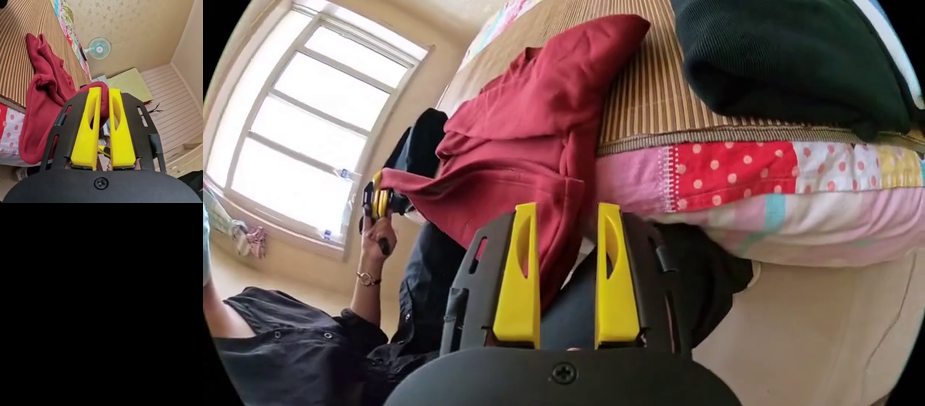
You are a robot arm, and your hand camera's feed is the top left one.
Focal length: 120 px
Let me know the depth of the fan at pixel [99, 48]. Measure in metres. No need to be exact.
2.2
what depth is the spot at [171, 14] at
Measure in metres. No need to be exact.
2.0
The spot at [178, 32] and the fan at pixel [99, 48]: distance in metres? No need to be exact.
2.5
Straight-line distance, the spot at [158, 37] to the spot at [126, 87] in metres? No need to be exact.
1.7
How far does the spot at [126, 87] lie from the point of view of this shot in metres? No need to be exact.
3.4
